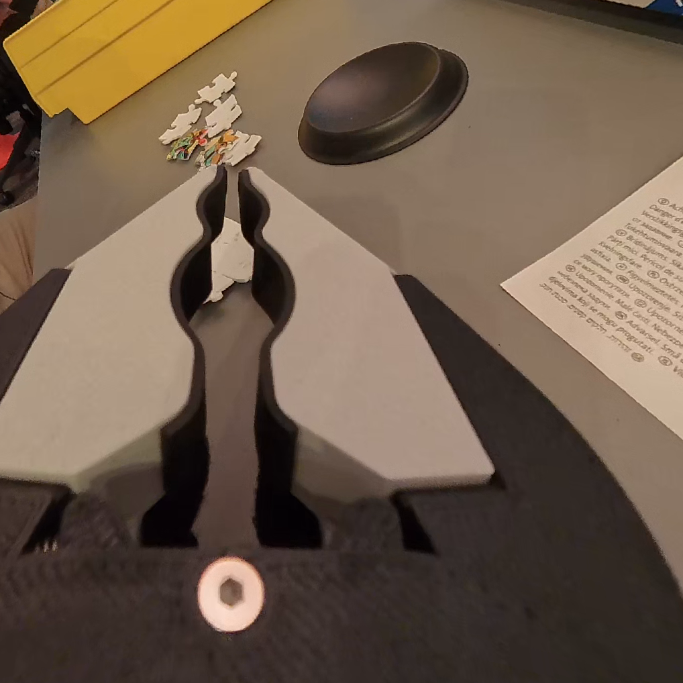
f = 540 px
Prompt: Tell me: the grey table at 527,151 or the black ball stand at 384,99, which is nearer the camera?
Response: Closer: the grey table

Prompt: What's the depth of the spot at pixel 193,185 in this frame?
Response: Looks like 112 millimeters.

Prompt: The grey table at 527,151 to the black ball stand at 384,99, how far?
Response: I'd say 75 millimeters.

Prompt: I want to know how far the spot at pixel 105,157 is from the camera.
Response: Somewhere near 385 millimeters.

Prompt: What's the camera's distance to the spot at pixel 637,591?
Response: Estimated at 68 millimeters.

